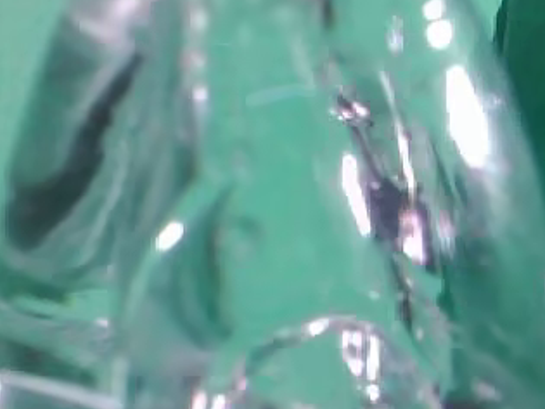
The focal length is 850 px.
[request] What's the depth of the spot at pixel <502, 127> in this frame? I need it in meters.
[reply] 0.443 m
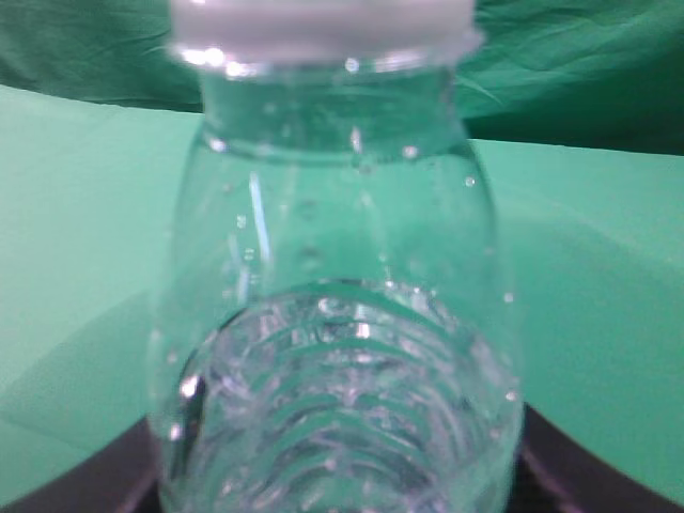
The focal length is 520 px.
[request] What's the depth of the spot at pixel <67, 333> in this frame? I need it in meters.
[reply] 0.265 m
